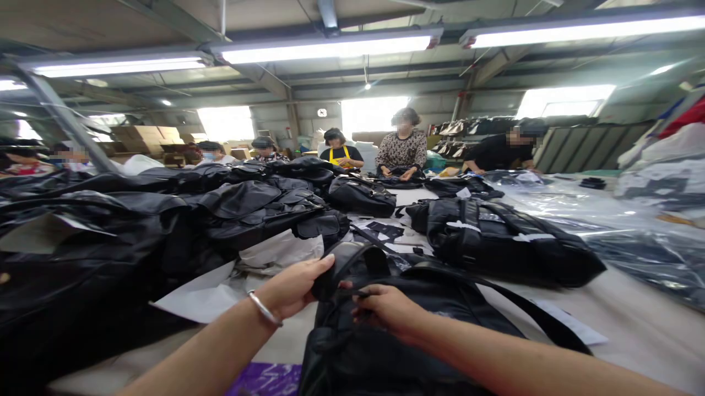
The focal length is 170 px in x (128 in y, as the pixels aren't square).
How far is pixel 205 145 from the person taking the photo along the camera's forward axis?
6.504 ft

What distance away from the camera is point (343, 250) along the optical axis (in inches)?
12.68

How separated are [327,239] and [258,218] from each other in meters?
0.254

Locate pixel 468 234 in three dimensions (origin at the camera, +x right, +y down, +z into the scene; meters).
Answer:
(0.336, 0.134, 0.483)

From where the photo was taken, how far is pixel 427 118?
791.4 cm

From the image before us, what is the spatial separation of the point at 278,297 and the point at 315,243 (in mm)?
297

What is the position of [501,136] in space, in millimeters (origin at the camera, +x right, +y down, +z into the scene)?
(1324, -715, 1484)

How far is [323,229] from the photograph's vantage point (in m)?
0.592

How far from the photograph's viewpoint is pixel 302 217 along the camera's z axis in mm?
618

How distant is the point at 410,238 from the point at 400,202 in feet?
1.235

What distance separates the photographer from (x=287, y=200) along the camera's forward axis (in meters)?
0.647

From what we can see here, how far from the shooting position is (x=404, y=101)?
21.855 feet

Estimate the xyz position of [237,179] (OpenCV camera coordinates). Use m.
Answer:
(-0.497, -0.115, 0.761)

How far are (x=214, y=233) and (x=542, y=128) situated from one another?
2142 millimetres

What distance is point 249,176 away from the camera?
787 mm

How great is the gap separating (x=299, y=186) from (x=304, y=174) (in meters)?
0.228

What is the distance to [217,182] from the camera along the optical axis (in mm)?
763
